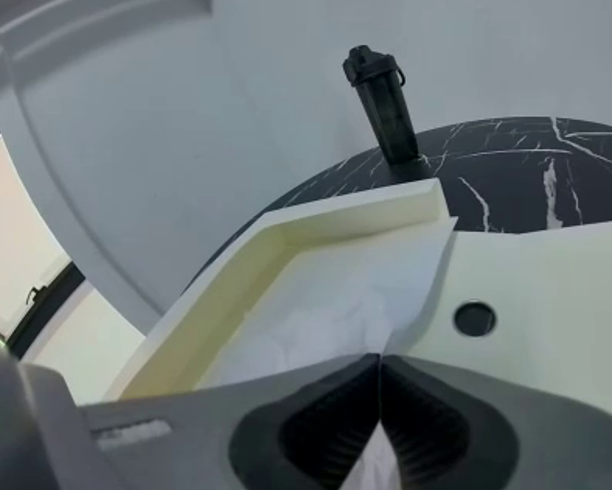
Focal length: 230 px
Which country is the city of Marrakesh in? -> Marrakesh is in Morocco.
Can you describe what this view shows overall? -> A gripper in the foreground is holding thin white material that extends over a pale, shallow box or tray. Behind it, a dark bottle stands on a black marble-patterned table against a plain light grey wall. The whole view is tilted and curved, as if taken through a wide-angle lens.
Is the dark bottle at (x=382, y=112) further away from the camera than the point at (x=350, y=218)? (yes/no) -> Yes.
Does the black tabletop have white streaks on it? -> Yes, white vein-like lines run across its dark surface.
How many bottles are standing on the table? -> Just one.
